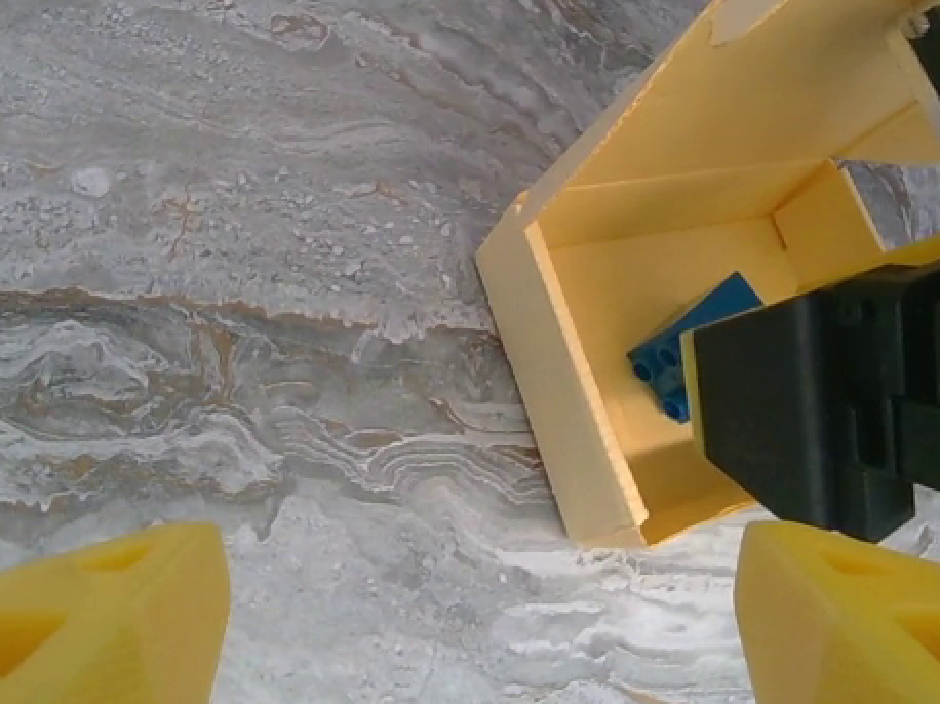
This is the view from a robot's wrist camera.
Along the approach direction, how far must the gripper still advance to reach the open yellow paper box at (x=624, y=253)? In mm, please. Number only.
212
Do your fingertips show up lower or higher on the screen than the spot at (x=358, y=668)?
higher
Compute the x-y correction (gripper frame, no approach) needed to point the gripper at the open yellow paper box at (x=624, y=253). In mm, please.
right 55; down 58
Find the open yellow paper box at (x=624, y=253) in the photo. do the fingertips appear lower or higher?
lower
